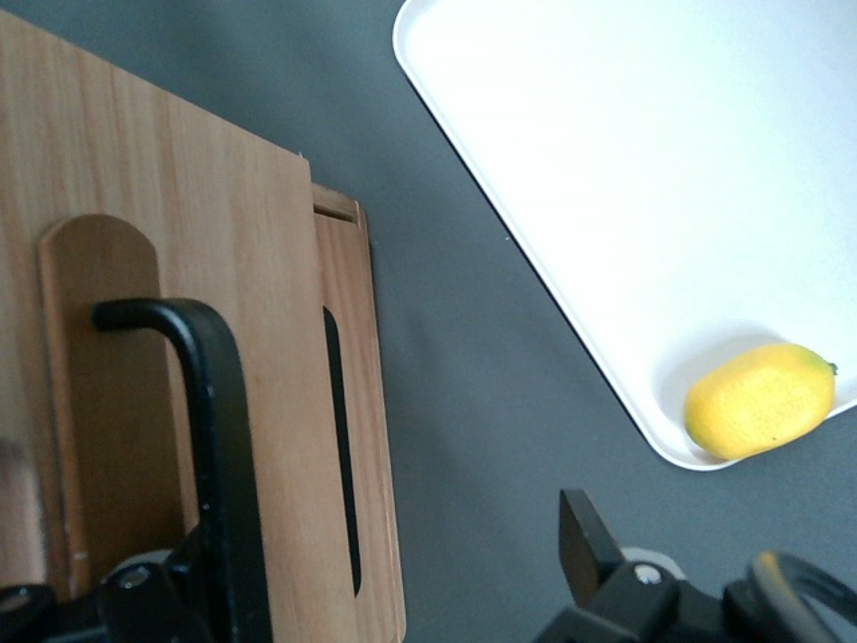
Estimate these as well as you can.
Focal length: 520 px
**how much to nudge the hand left or right for the black handle seen at [221, 429]**
left: 3.7 centimetres

**which way in the cam pic up or down so the jaws face the black handle seen at [221, 429]**
up

